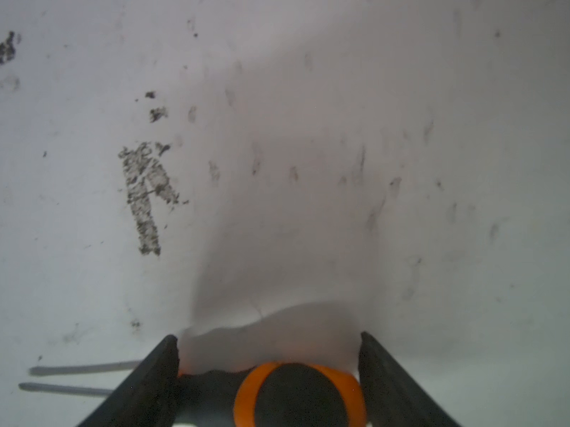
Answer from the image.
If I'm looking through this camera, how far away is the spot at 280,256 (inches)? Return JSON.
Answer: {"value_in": 4.0}
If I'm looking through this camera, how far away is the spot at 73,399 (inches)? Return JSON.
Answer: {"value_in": 4.3}
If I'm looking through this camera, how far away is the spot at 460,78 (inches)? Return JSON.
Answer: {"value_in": 3.7}
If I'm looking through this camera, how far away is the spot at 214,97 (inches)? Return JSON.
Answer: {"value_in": 3.8}
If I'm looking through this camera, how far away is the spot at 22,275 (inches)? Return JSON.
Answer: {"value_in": 4.1}
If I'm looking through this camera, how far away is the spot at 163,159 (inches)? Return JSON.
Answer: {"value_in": 3.9}
